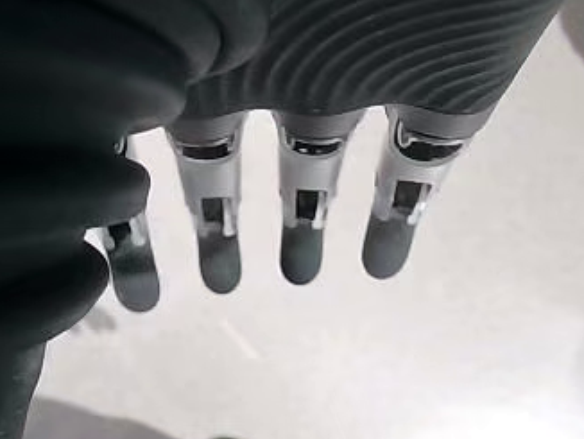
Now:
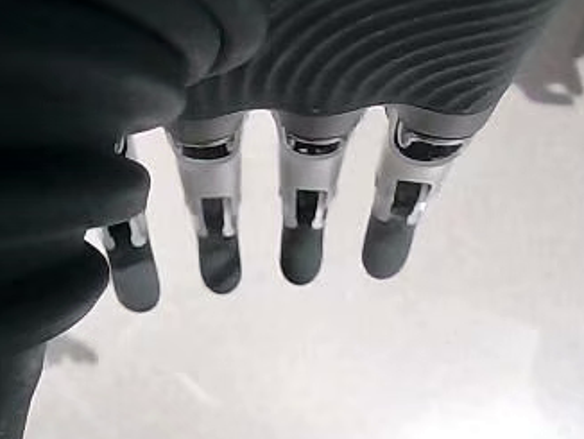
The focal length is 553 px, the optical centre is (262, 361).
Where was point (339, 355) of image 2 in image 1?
[380, 329]
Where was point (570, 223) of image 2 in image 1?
out of view
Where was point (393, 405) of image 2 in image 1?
[429, 384]
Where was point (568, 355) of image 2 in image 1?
out of view
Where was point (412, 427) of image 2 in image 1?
[447, 407]
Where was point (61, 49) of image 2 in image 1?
on the gripper
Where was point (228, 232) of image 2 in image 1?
on the gripper
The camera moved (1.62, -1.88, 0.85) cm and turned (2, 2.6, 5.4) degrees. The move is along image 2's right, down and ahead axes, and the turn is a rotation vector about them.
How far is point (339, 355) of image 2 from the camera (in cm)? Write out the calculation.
Match in image 1: (380, 329)
Lens distortion: small
With the camera's turn undone = (380, 329) rotated by (-2, -2.6, -5.4) degrees = (351, 339)
Shift in y = 339 − 355 = -16 px
Pixels from centre = 339 − 361 = -22 px
Depth = (focal length × move down − pixels from centre × move ahead) ÷ shift = (553 × (-1.88) − (-22) × 0.85) ÷ (-16) = (-1039.64 − (-18.7)) ÷ (-16) = -1020.94 ÷ (-16) = 63.8 cm
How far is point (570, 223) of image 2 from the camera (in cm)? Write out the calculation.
Match in image 1: out of view, so can't triangulate
Depth ≈ 65.2 cm
